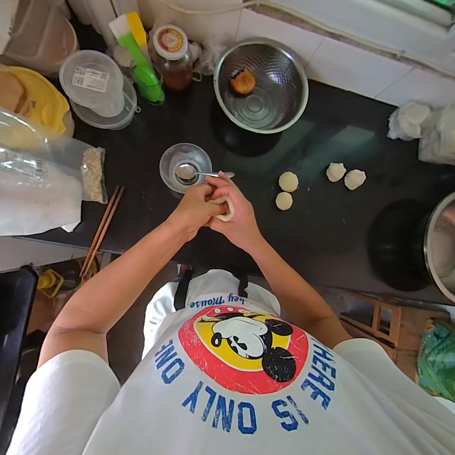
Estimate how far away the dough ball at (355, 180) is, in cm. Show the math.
Endpoints: (344, 178), (366, 178)
Real size ≈ 6.5 cm
Size in the image = 366 − 344 = 22 px
Focal length ≈ 200 px
Distance from the camera = focal length × real size / size in the image = 200 × 6.5 / 22 = 59.1 cm
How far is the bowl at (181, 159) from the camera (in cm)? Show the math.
Endpoints: (159, 168), (212, 168)
Real size ≈ 13.5 cm
Size in the image = 212 − 159 = 53 px
Distance from the camera = focal length × real size / size in the image = 200 × 13.5 / 53 = 50.9 cm
